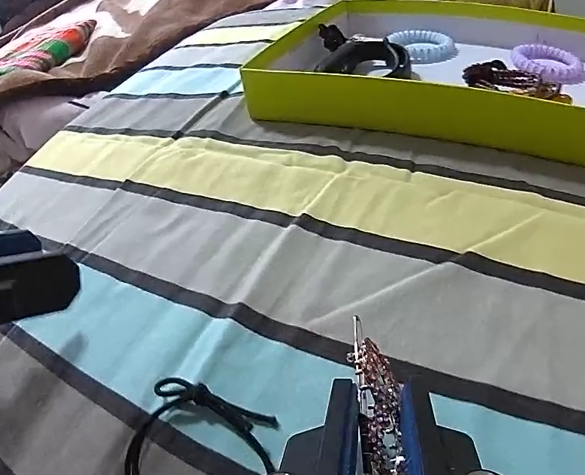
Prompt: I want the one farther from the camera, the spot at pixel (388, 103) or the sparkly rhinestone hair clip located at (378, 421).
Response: The spot at pixel (388, 103).

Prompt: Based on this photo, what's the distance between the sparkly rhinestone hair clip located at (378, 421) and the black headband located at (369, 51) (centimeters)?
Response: Around 25.4 centimeters.

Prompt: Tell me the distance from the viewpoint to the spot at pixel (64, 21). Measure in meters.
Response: Around 1.399 meters.

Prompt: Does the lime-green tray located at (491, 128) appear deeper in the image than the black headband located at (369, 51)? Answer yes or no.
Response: No.

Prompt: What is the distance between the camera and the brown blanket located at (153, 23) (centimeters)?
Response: Around 71.2 centimeters.

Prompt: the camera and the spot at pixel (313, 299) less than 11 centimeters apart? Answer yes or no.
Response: No.

